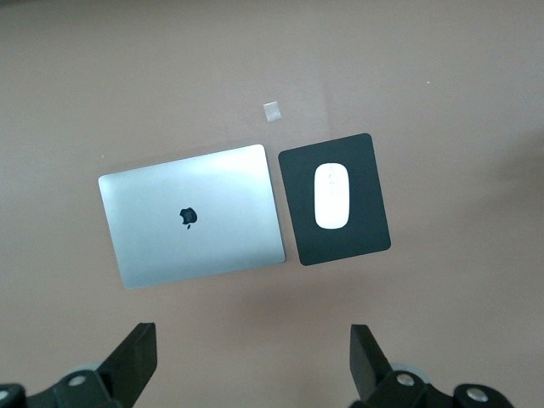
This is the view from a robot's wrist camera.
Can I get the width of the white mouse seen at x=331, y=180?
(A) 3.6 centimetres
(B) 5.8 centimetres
B
